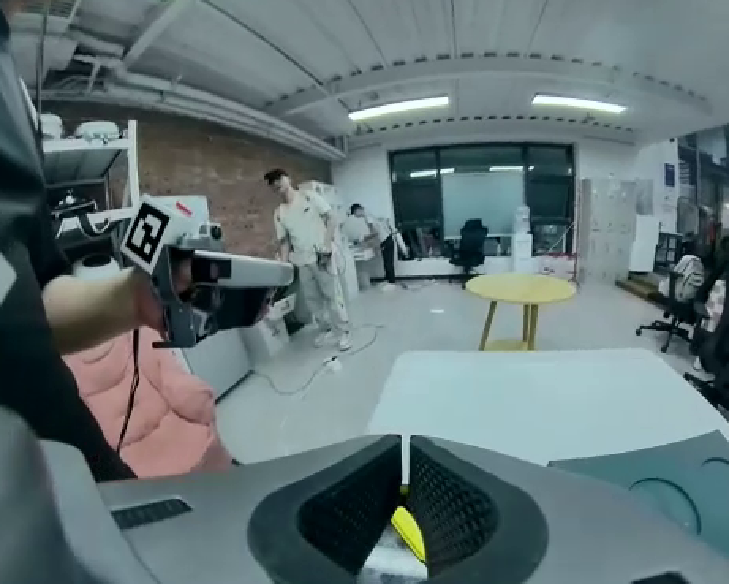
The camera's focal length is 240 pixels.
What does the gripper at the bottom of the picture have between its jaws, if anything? Something bright yellow shows between the jaws, but it isn't clear whether they are gripping it.
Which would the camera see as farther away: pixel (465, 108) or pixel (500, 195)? Pixel (500, 195)
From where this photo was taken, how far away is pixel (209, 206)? 2.36m
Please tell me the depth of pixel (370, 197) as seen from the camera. 4.68m
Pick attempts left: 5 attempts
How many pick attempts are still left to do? There are 5 attempts left.
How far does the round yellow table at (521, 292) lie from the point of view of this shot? 1.05m
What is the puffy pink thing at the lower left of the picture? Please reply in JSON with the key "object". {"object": "puffy pink jacket"}
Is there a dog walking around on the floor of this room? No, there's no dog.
